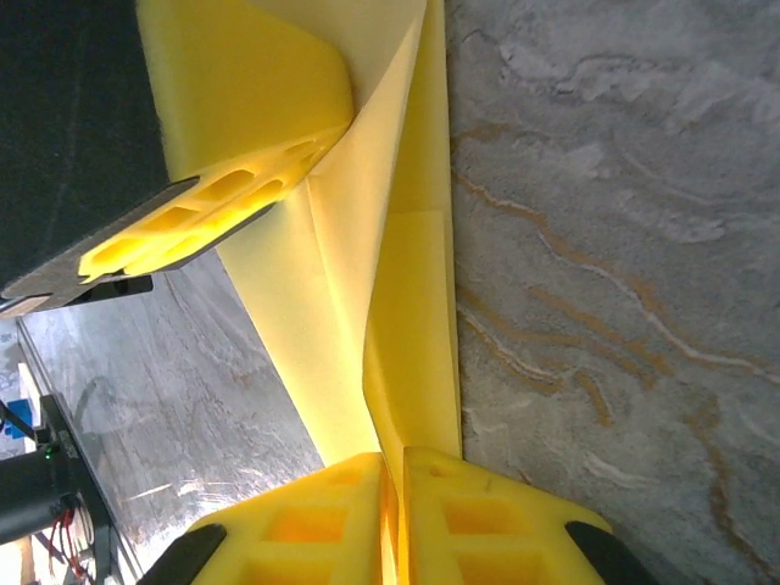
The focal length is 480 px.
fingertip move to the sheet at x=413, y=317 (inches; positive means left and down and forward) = [-0.1, -1.1, 0.5]
